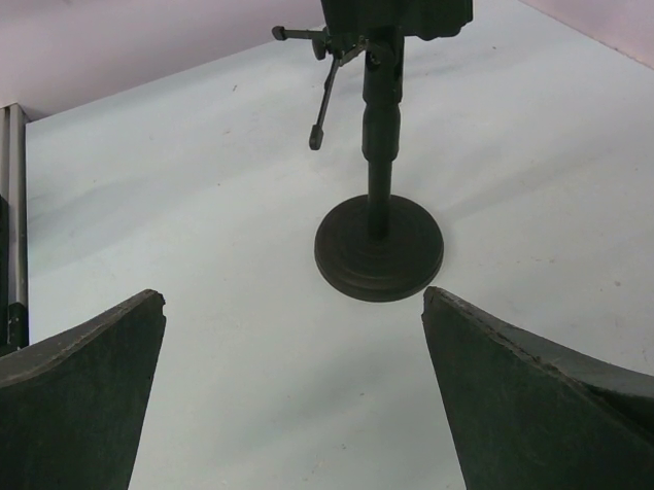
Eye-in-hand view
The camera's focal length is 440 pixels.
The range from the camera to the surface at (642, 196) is 41 centimetres.
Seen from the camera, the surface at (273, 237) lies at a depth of 41 centimetres.
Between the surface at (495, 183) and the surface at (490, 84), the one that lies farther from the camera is the surface at (490, 84).
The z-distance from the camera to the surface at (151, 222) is 44 centimetres.
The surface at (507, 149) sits 46 centimetres from the camera.
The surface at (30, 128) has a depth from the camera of 56 centimetres.
